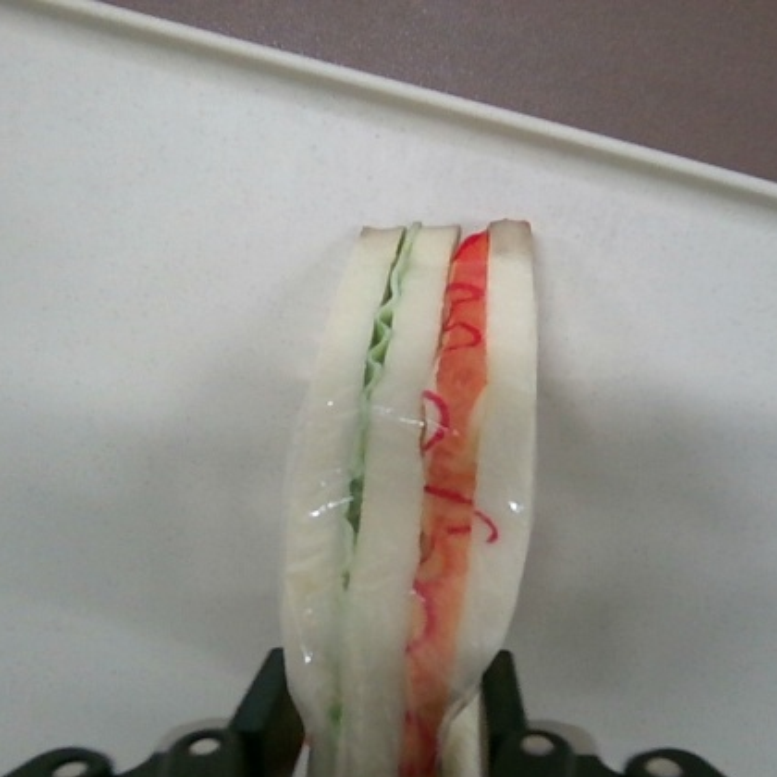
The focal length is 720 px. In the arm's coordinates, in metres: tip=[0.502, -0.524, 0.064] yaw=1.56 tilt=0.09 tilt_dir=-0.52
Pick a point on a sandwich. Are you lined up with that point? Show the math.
Sandwich: pixel (406, 535)
Where the gripper would land: (393, 683)
Error right in the image ≈ 0.006 m
Error up in the image ≈ 0.042 m
Image right, in the arm's axes = (cos(yaw), sin(yaw)) = (cos(1.56), sin(1.56)) = (0.011, 1.000)
Image up, in the arm's axes = (-sin(yaw), cos(yaw)) = (-1.000, 0.011)
Move = error right × image right + error up × image up = 0.006 × (0.011, 1.000) + 0.042 × (-1.000, 0.011) = (-0.042, 0.006) m
Target = tip + move = (0.502, -0.524) + (-0.042, 0.006) = (0.460, -0.518) m
Length of the move = √((-0.042)² + 0.006²) = 0.042 m
Lined up (within 0.02 m)? 0.042 ≥ 0.02, so no
